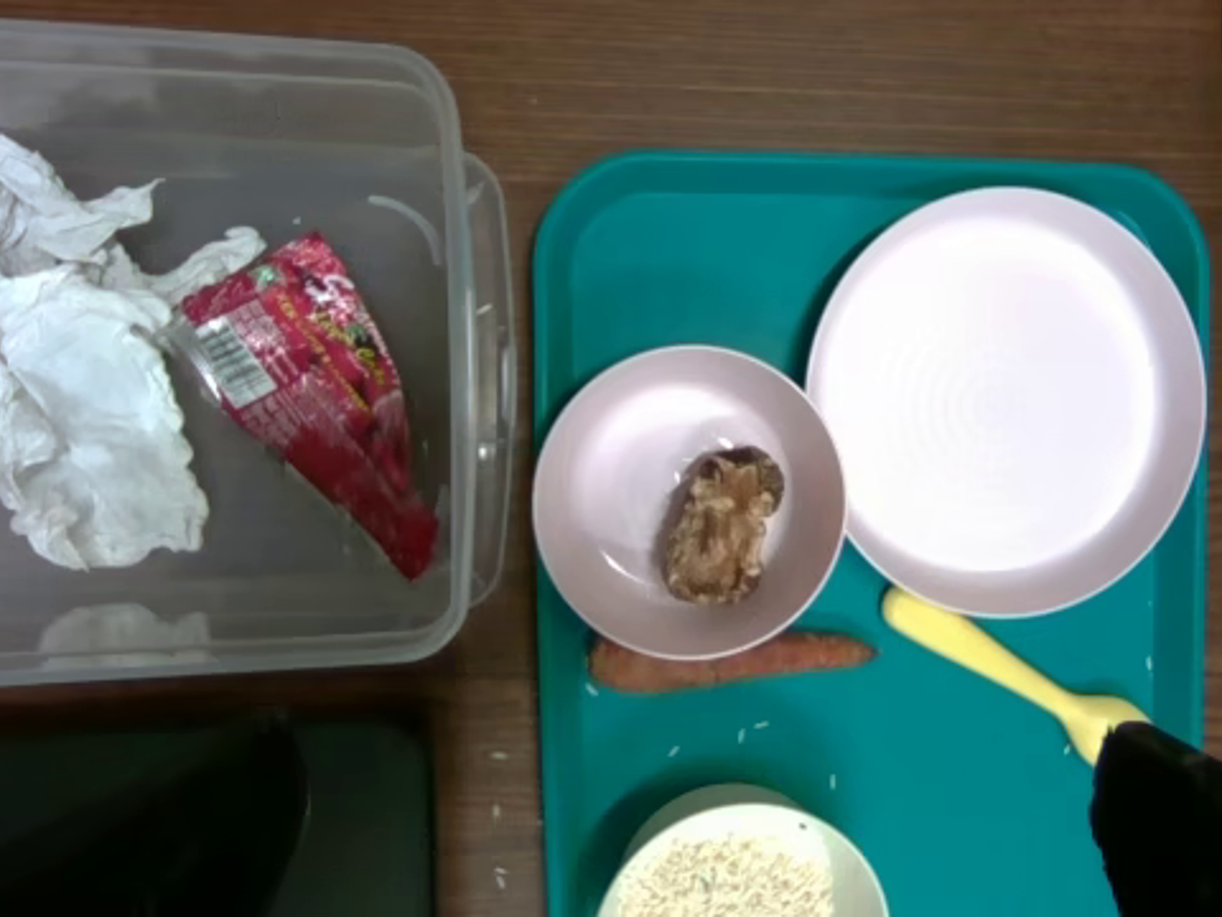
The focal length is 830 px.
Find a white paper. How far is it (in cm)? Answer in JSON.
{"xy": [47, 378], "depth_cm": 29.0}
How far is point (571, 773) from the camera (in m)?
0.356
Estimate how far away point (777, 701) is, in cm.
36.9
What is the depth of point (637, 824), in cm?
36.2
